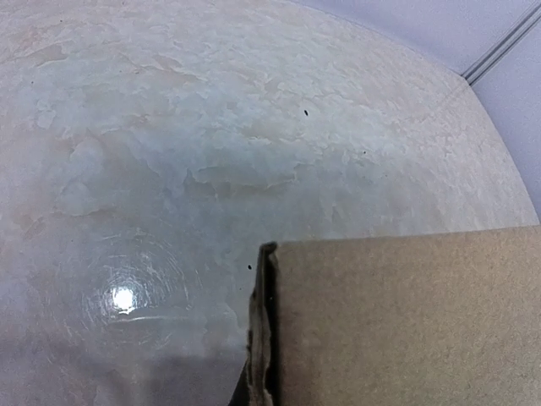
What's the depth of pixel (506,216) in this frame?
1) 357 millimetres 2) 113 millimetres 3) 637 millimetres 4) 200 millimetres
1
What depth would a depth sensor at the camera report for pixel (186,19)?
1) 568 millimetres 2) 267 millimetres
2
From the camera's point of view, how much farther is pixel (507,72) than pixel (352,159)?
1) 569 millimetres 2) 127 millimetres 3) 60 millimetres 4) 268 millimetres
4
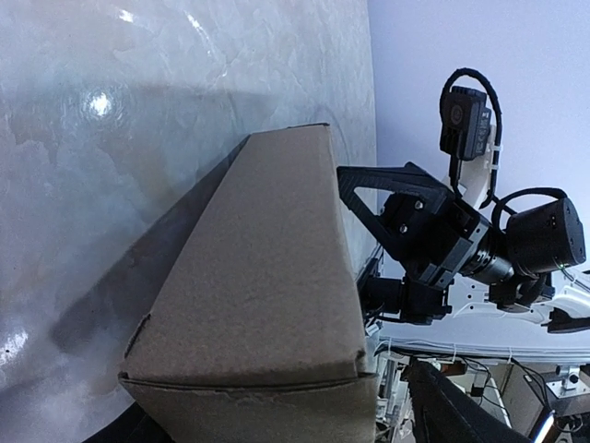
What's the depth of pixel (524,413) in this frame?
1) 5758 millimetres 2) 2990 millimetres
2
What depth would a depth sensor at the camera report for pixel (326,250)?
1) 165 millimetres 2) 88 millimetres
2
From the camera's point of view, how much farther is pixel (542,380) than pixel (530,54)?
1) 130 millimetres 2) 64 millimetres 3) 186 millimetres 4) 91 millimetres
1
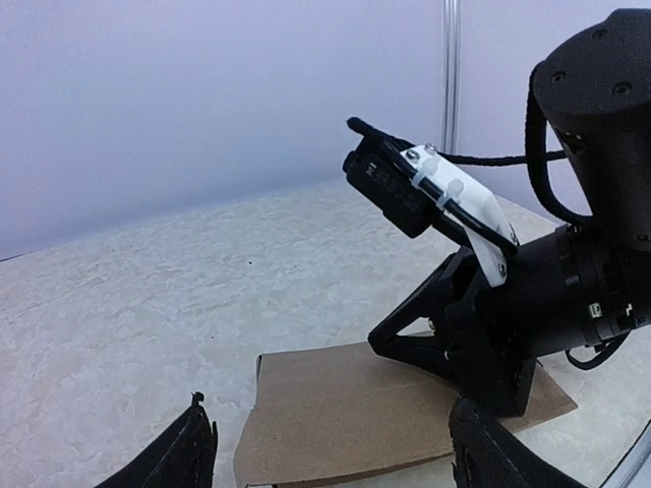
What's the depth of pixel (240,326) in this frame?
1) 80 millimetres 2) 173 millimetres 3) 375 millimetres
3
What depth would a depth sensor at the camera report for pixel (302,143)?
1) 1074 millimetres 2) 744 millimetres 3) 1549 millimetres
2
